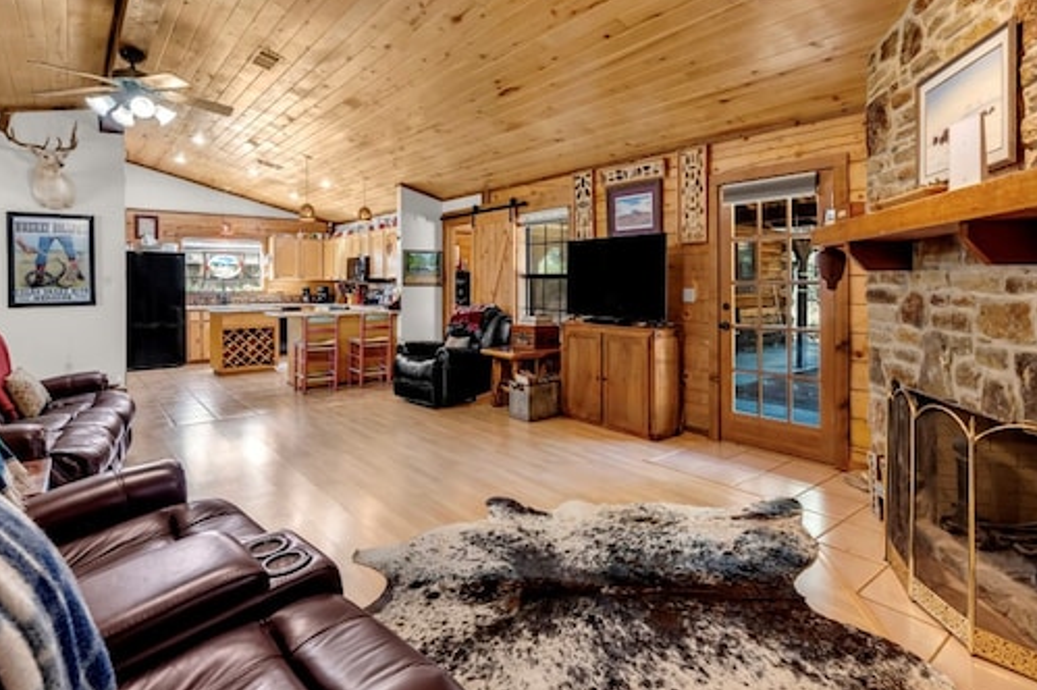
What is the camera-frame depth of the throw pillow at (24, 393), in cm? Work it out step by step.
Opposite edges: (15, 368), (39, 415)
Actual span across the view ≈ 30.8 cm
Span in the image = sqrt((39 - 15)^2 + (415 - 368)^2) = 53 px
Focal length ≈ 570 px
Depth = focal length * actual span / span in the image = 570 * 30.8 / 53 = 331.2 cm
